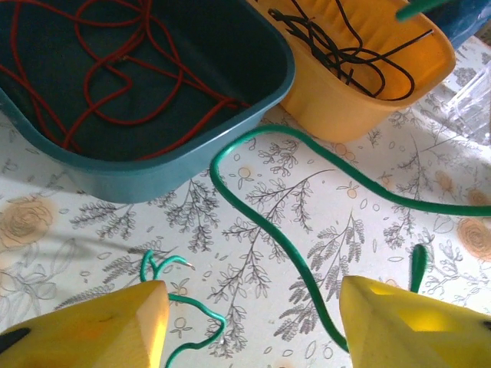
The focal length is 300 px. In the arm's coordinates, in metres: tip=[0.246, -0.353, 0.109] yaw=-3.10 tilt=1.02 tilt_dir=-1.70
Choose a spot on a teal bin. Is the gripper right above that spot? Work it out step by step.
Teal bin: pixel (154, 172)
Going straight down, the gripper lands at: (211, 325)
Gap right in the picture ≈ -0.039 m
Gap up in the picture ≈ 0.058 m
Picture right, in the arm's axes = (cos(yaw), sin(yaw)) = (cos(-3.10), sin(-3.10)) = (-0.999, -0.042)
Picture up, in the arm's axes = (-sin(yaw), cos(yaw)) = (0.042, -0.999)
Move = gap right × picture right + gap up × picture up = -0.039 × (-0.999, -0.042) + 0.058 × (0.042, -0.999) = (0.041, -0.056) m
Goal = tip + move = (0.246, -0.353) + (0.041, -0.056) = (0.287, -0.409) m
Distance to move = √(0.041² + (-0.056)²) = 0.069 m
Lined up (within 0.02 m)? 0.069 ≥ 0.02, so no
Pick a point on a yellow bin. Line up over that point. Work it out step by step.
Yellow bin: pixel (360, 103)
Going straight down, the gripper lands at: (211, 325)
Gap right in the picture ≈ 0.082 m
Gap up in the picture ≈ 0.128 m
Picture right, in the arm's axes = (cos(yaw), sin(yaw)) = (cos(-3.10), sin(-3.10)) = (-0.999, -0.042)
Picture up, in the arm's axes = (-sin(yaw), cos(yaw)) = (0.042, -0.999)
Move = gap right × picture right + gap up × picture up = 0.082 × (-0.999, -0.042) + 0.128 × (0.042, -0.999) = (-0.077, -0.131) m
Goal = tip + move = (0.246, -0.353) + (-0.077, -0.131) = (0.169, -0.484) m
Distance to move = √((-0.077)² + (-0.131)²) = 0.152 m
Lined up already (within 0.02 m)? 0.152 ≥ 0.02, so no
